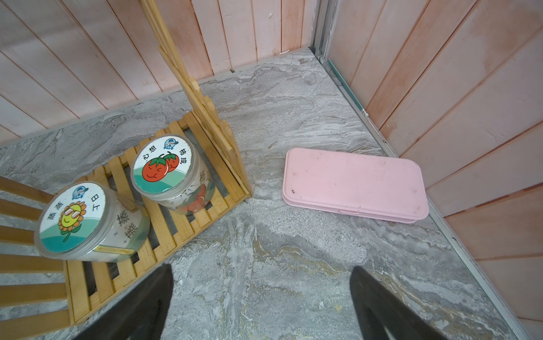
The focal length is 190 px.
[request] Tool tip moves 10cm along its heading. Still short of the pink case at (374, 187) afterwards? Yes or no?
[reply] Yes.
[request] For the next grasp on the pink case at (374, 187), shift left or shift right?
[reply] Right.
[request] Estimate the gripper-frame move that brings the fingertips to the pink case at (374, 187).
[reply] Right 17.0cm, then down 6.5cm, then forward 18.3cm.
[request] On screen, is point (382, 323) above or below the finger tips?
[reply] Below.
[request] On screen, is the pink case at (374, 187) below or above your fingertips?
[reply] Above.
